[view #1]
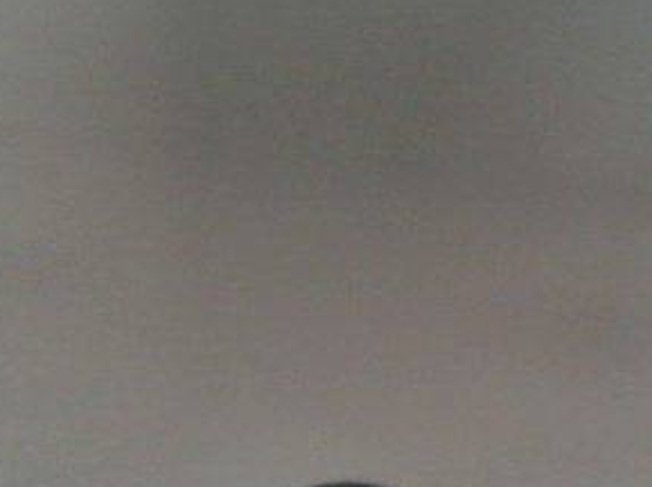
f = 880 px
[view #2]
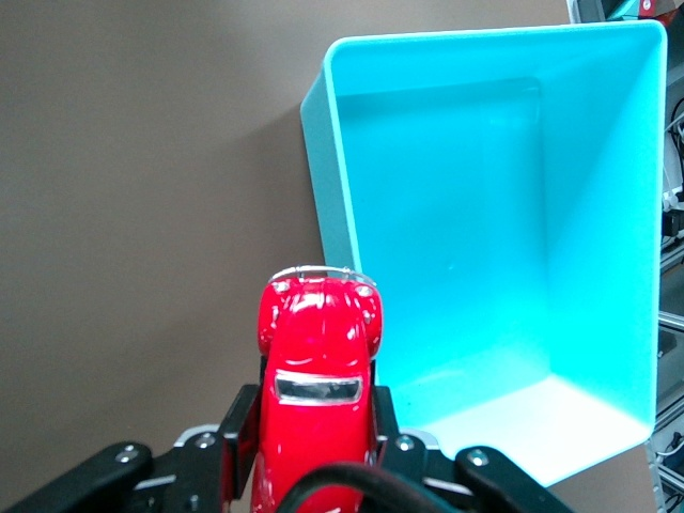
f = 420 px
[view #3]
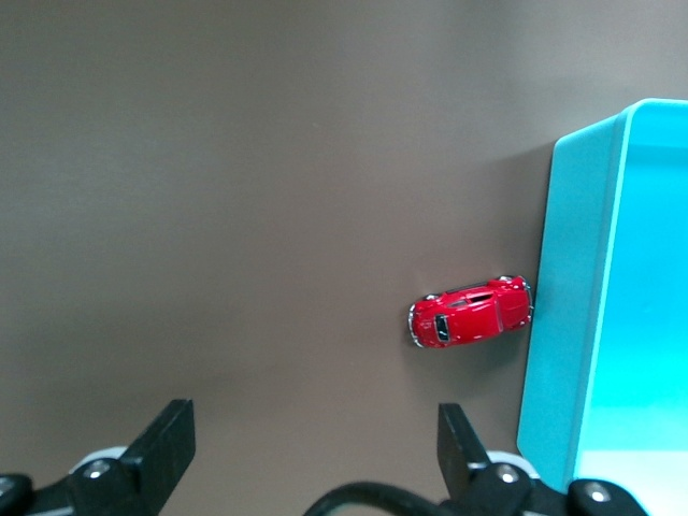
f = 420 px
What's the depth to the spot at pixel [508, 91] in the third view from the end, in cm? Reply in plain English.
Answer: The z-distance from the camera to the spot at pixel [508, 91] in the third view from the end is 53.4 cm.
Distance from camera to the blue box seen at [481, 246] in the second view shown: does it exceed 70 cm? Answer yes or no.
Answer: No.
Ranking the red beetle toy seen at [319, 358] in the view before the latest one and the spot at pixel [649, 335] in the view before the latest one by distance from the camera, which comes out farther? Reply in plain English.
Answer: Comparing how far the red beetle toy seen at [319, 358] in the view before the latest one and the spot at pixel [649, 335] in the view before the latest one are from the camera, the farther is the spot at pixel [649, 335] in the view before the latest one.
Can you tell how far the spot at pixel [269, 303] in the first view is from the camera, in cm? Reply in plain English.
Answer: Relative to the camera, the spot at pixel [269, 303] in the first view sits at a depth of 59.2 cm.
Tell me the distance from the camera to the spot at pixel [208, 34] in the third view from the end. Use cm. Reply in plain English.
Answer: The spot at pixel [208, 34] in the third view from the end sits 53.3 cm from the camera.
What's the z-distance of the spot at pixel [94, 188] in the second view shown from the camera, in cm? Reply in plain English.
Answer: By my estimate, the spot at pixel [94, 188] in the second view shown is 25.9 cm from the camera.
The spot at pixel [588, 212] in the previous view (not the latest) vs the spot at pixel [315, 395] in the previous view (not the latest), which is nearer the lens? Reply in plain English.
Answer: Of the spot at pixel [588, 212] in the previous view (not the latest) and the spot at pixel [315, 395] in the previous view (not the latest), the lower depth value goes to the spot at pixel [315, 395] in the previous view (not the latest).
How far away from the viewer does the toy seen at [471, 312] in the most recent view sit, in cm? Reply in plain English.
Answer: The camera is separated from the toy seen at [471, 312] in the most recent view by 30.1 cm.
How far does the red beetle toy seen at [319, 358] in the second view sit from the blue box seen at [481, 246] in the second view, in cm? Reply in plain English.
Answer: The straight-line distance between the blue box seen at [481, 246] in the second view and the red beetle toy seen at [319, 358] in the second view is 28.7 cm.
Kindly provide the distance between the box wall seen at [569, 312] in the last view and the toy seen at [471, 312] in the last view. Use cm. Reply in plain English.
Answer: The direct distance between the box wall seen at [569, 312] in the last view and the toy seen at [471, 312] in the last view works out to 6.5 cm.
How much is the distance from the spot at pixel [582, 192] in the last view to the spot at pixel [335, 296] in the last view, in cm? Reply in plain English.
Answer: The spot at pixel [582, 192] in the last view and the spot at pixel [335, 296] in the last view sit about 19.3 cm from each other.
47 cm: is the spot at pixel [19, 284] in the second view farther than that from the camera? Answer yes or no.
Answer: No.
